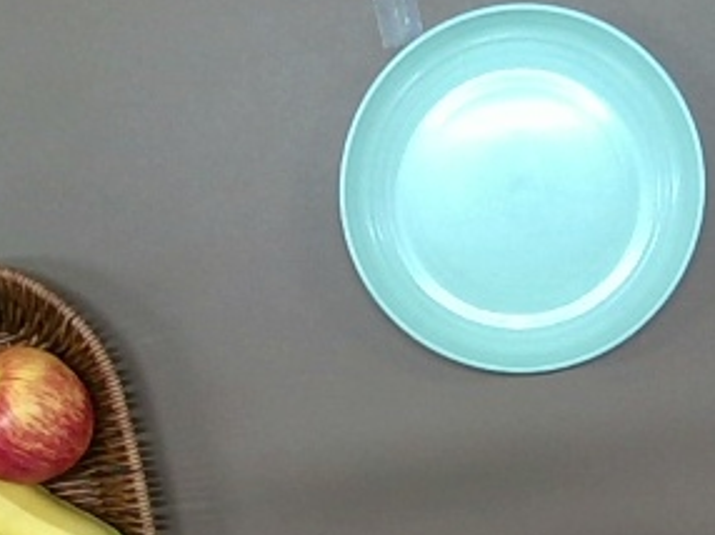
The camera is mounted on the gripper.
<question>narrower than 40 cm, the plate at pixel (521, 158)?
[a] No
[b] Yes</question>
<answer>b</answer>
